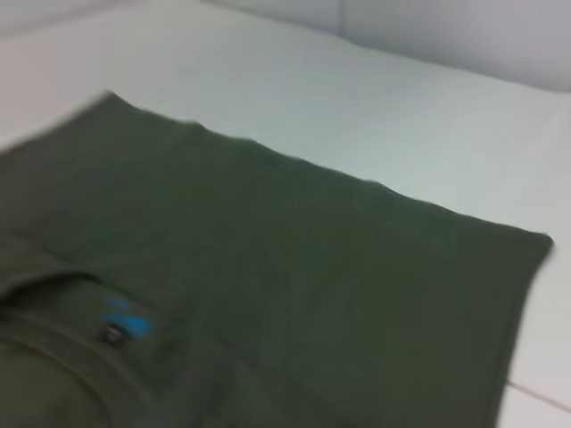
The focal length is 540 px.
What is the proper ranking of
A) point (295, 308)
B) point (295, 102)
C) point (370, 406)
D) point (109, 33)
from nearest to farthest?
point (370, 406)
point (295, 308)
point (295, 102)
point (109, 33)

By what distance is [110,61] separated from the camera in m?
0.80

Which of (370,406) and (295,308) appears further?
(295,308)

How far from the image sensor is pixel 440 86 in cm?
78.5

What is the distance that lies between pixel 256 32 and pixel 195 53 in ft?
0.47

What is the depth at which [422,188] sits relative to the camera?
55.4 cm

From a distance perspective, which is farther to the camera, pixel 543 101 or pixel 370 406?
pixel 543 101

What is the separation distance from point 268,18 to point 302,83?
11.29 inches

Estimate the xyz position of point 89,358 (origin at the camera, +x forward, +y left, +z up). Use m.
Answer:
(0.359, 0.132, -0.094)

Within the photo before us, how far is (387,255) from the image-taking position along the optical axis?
0.46m

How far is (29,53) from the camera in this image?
80.6 cm

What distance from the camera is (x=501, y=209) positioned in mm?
528

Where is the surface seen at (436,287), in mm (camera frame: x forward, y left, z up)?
(431, -116, -57)

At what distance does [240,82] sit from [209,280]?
41.2 centimetres

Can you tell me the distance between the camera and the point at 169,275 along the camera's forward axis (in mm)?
429

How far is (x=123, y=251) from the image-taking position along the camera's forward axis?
1.470 feet

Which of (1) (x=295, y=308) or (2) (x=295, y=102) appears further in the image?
(2) (x=295, y=102)

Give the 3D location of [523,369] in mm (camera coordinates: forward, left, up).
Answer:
(368, -156, -104)

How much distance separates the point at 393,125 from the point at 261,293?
343 mm

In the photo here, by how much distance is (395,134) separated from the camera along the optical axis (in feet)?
2.13

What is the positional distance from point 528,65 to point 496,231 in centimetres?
41.1

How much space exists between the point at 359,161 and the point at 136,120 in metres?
0.27

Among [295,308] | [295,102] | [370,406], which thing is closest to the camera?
[370,406]
